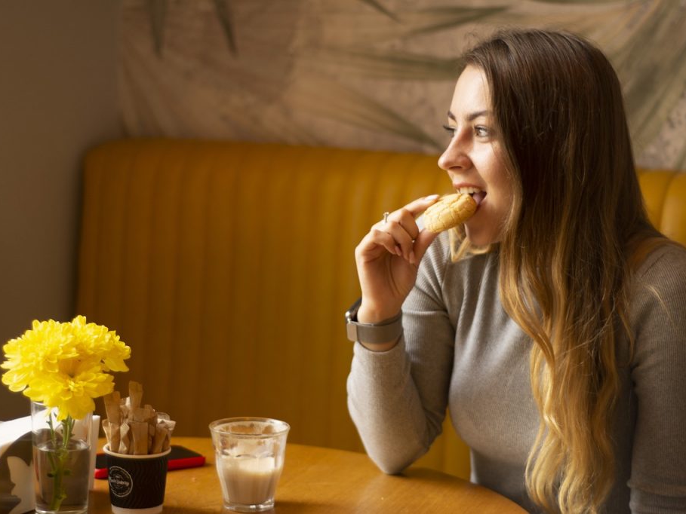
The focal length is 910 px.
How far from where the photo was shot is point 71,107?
9.21ft

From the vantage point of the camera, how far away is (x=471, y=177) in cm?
157

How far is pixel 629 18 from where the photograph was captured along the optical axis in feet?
7.52

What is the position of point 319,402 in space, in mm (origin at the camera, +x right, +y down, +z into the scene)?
(-64, 398, 2489)

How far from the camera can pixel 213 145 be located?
107 inches

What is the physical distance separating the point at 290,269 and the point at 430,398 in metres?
0.92

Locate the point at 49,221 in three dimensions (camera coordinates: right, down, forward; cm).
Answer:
(-89, -11, 278)

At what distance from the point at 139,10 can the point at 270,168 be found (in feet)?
2.57

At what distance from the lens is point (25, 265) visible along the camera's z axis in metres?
2.71

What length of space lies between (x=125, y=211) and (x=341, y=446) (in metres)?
0.95

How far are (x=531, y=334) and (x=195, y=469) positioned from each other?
0.59 metres

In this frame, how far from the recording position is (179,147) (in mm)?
2742

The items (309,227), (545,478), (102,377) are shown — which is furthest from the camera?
(309,227)

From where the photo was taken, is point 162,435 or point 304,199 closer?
point 162,435

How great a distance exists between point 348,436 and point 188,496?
1.18m

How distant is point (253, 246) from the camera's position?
2563 millimetres

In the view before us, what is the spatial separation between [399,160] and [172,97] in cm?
88

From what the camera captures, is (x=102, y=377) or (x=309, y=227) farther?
(x=309, y=227)

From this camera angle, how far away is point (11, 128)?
258 cm

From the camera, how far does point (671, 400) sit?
4.78 ft

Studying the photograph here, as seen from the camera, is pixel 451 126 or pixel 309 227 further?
pixel 309 227

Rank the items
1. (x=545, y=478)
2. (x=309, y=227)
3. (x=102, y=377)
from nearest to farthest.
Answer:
1. (x=102, y=377)
2. (x=545, y=478)
3. (x=309, y=227)

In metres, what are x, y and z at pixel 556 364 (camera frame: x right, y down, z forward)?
(0.35, 0.18, 1.49)
